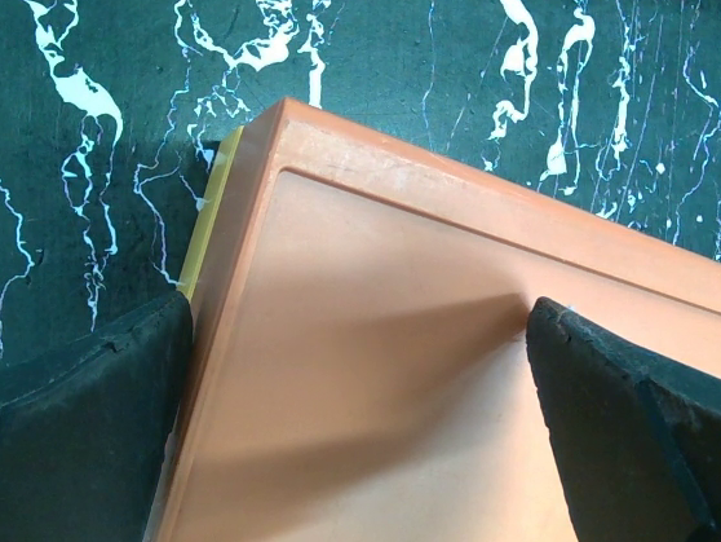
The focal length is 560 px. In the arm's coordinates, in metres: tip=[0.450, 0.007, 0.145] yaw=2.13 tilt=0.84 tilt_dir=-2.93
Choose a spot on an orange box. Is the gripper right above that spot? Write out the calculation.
Orange box: pixel (375, 259)
Spot straight below the gripper: (358, 306)
Error right in the picture ≈ -0.001 m
Error up in the picture ≈ 0.015 m
Picture right, in the arm's axes = (cos(yaw), sin(yaw)) = (cos(2.13), sin(2.13)) = (-0.531, 0.848)
Picture up, in the arm's axes = (-sin(yaw), cos(yaw)) = (-0.848, -0.531)
Move = error right * picture right + error up * picture up = -0.001 * (-0.531, 0.848) + 0.015 * (-0.848, -0.531) = (-0.012, -0.009) m
Goal = tip + move = (0.450, 0.007) + (-0.012, -0.009) = (0.438, -0.002) m
Distance to move = sqrt((-0.012)^2 + (-0.009)^2) = 0.015 m
Lined up (within 0.02 m)? 0.015 < 0.02, so yes
